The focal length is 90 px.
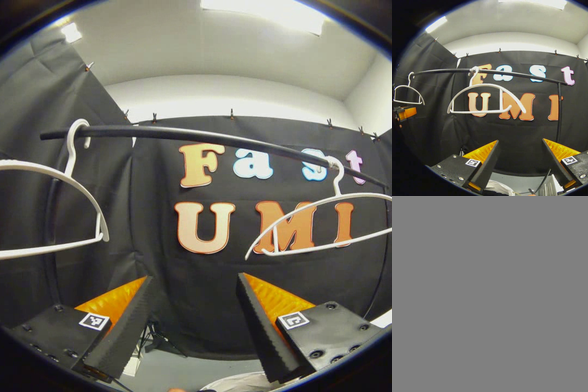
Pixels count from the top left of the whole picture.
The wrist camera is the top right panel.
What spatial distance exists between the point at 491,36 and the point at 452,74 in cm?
147.5

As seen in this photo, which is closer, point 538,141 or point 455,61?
point 538,141

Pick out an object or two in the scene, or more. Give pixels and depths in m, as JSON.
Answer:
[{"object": "rail", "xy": [506, 73], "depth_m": 0.339}, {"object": "black upright post", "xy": [559, 111], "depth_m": 0.306}]

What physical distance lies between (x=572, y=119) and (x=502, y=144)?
0.900m

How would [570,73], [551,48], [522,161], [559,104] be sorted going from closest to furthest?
[559,104] < [570,73] < [522,161] < [551,48]

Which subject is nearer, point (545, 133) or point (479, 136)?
point (545, 133)

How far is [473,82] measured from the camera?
3.816 ft

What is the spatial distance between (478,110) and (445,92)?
1.998ft

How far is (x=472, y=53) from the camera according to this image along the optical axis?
4.623 ft

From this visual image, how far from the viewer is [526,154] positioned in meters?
0.788

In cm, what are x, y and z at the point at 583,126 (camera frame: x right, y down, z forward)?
(107.1, 42.2, 53.1)

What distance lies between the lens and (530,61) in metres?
0.937

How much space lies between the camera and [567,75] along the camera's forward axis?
718 mm

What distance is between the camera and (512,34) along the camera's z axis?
1.552 metres

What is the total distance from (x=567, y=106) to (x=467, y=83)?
52.51 inches

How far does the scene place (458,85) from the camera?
1.257m

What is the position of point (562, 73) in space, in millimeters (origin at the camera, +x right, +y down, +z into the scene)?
(851, -361, 750)

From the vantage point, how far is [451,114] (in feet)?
3.682
